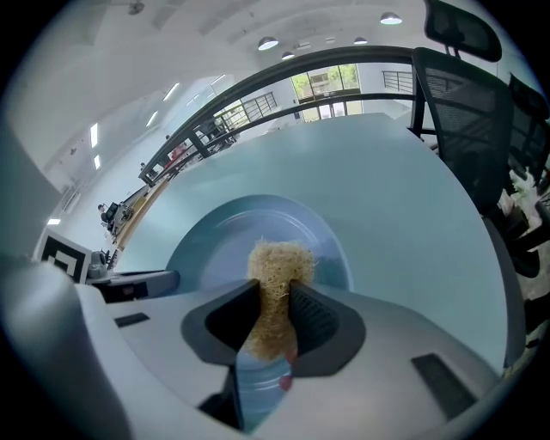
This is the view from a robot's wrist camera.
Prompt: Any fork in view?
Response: No

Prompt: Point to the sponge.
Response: (x=280, y=262)

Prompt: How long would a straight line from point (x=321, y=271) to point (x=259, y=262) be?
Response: 62 mm

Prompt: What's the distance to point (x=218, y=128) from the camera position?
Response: 2819 mm

